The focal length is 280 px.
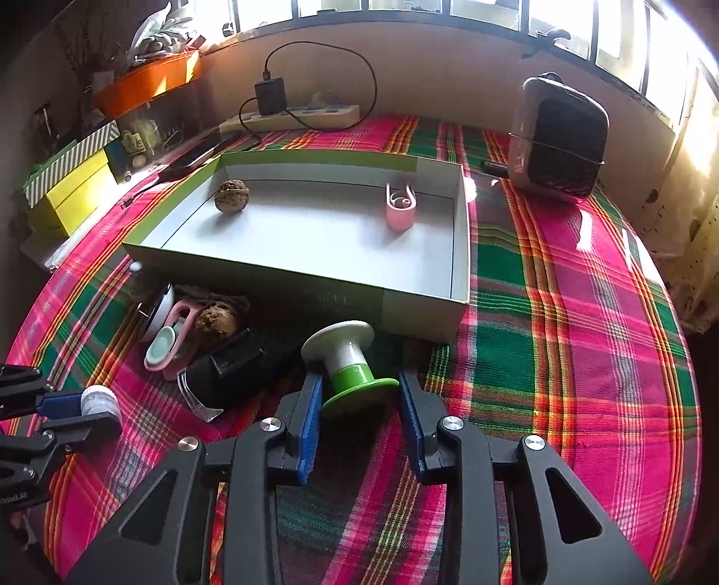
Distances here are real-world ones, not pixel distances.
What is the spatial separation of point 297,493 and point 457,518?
0.254 ft

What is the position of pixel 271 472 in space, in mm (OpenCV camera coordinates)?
(-24, 48, 65)

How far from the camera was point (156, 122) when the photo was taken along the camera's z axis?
357mm

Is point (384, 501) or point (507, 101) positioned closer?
point (384, 501)

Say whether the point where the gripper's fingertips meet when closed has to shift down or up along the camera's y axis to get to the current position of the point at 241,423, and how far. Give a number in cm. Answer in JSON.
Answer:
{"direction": "down", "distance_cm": 2.2}

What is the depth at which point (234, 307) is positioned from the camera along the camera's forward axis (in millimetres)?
133

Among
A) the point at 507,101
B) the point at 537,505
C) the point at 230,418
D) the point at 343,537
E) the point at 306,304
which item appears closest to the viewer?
the point at 537,505

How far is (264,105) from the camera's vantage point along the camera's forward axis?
374 mm

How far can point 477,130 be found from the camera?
15.23 inches

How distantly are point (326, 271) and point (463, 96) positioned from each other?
442 mm

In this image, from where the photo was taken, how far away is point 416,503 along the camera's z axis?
0.09 m

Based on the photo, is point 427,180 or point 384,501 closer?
point 384,501

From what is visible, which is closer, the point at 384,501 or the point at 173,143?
the point at 384,501

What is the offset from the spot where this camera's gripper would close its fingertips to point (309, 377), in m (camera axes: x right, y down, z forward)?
(-0.020, -0.007, -0.024)

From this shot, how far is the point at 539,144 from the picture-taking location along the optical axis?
0.626 feet

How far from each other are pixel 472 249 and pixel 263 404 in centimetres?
16.7

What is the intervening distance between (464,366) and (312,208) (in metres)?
0.17

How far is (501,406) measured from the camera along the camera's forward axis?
0.12 m

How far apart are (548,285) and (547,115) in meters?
0.17

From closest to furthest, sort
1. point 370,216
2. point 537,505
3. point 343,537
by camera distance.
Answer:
point 537,505 < point 343,537 < point 370,216

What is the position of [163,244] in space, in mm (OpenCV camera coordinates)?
(-171, -51, 195)

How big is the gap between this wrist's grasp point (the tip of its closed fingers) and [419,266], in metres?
0.08

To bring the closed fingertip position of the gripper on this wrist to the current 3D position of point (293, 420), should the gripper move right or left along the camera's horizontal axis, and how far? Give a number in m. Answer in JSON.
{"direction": "left", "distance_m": 0.022}

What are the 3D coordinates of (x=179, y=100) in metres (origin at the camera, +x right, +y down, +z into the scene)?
(-0.381, -0.430, 0.378)

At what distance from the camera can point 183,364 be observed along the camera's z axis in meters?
0.13

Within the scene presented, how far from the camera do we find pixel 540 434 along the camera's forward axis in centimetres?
10.3

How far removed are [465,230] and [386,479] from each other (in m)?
0.14
